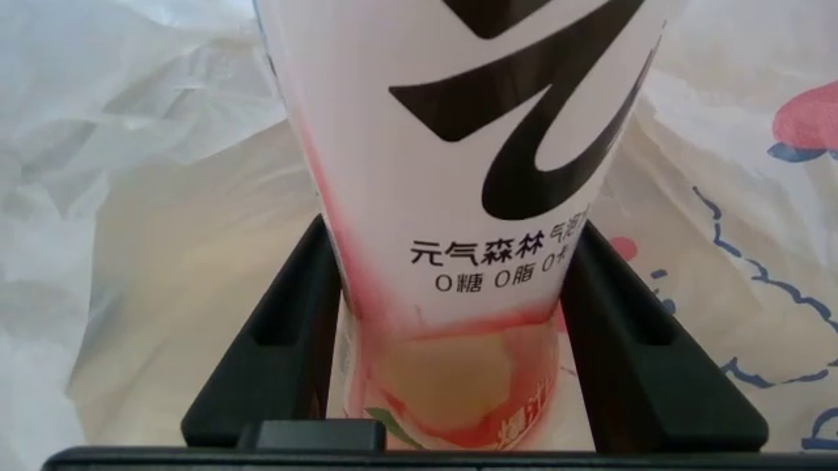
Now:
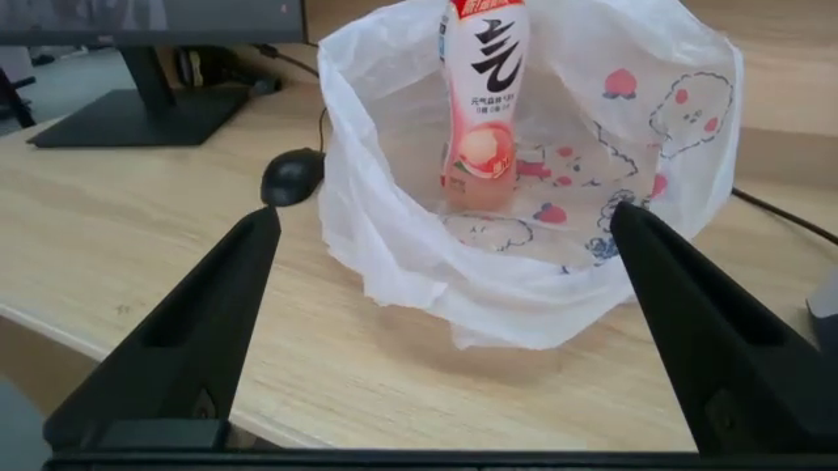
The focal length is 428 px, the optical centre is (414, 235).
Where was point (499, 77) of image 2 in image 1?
[543, 161]
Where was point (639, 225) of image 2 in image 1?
on the gripper
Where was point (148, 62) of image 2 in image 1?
out of view
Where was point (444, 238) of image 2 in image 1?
out of view
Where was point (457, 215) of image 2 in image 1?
out of view
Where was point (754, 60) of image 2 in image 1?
out of view
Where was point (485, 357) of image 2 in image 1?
out of view
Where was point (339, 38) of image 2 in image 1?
out of view
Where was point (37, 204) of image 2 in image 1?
out of view
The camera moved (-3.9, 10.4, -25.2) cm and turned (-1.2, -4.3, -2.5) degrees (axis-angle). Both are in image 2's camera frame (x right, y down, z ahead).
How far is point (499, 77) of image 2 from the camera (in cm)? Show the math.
Match in image 1: (543, 161)
Lens distortion: small
Without the rotation = (543, 161) rotated by (1.2, 4.3, 2.5) degrees = (583, 156)
Shift in x = 583 - 499 = 84 px
Pixels from centre = 583 - 414 = 169 px
Depth = (focal length * move right - pixels from centre * move ahead) / shift = (428 * (-3.9) - 169 * (-25.2)) / 84 = (-1669.2 - (-4258.8)) / 84 = 2589.6 / 84 = 30.8 cm
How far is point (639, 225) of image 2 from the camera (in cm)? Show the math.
Match in image 1: it moves with the camera, so can't triangulate
Depth by eye ≈ 11.2 cm
